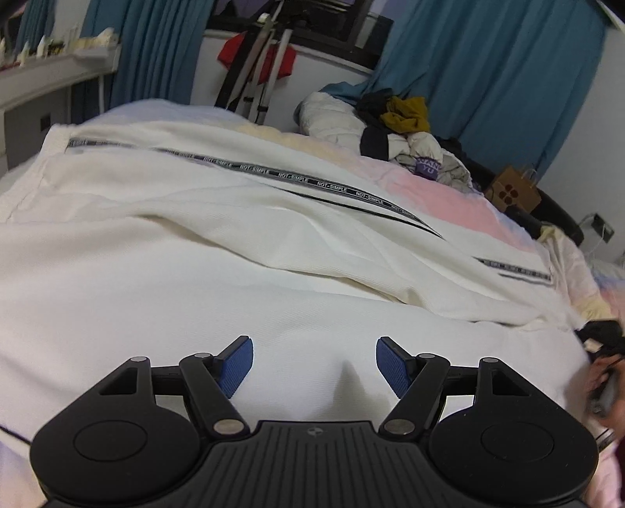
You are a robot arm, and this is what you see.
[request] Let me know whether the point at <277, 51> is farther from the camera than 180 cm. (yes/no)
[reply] no
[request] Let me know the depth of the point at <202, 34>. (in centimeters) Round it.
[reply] 119 cm
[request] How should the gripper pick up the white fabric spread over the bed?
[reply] Pinch a raised fold of the fabric between the jaws and lift slowly so it doesn't drag the bedding along.
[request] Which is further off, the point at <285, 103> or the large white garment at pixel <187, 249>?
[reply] the point at <285, 103>
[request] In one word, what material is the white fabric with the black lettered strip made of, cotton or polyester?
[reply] Unknown
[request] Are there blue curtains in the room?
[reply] Yes, there are.
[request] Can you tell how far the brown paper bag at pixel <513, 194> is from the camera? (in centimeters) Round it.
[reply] 142 cm
